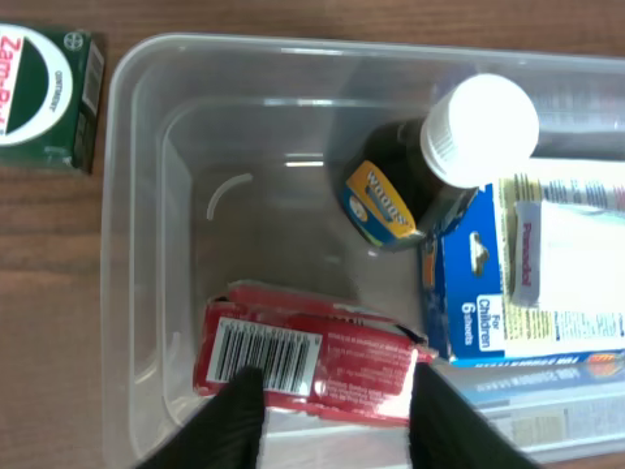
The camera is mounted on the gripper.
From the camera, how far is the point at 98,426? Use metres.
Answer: 0.195
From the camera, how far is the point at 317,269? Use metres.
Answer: 0.221
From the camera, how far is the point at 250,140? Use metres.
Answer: 0.197
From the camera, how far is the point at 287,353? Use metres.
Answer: 0.126
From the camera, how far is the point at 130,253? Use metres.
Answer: 0.120
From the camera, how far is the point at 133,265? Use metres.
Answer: 0.120
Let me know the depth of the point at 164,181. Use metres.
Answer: 0.159
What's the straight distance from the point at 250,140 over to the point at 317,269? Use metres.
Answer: 0.073
